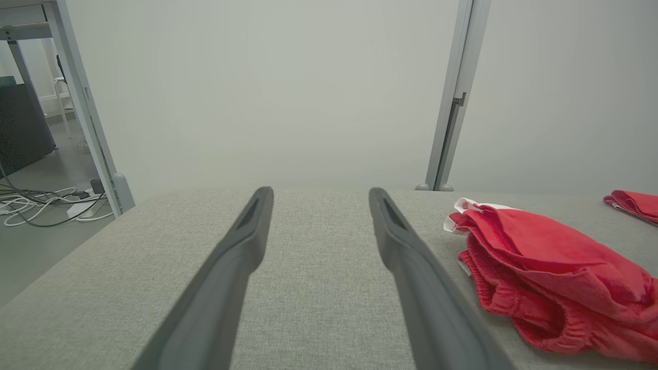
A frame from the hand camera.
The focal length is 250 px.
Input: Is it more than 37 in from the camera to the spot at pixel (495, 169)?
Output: No
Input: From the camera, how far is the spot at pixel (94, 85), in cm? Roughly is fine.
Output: About 69 cm
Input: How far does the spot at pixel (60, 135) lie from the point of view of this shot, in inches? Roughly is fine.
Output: About 81 in
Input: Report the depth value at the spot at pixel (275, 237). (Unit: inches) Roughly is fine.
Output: About 13 in
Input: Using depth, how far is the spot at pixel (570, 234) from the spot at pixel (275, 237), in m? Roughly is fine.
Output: About 0.31 m
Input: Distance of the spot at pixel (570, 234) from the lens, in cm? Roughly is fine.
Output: About 23 cm
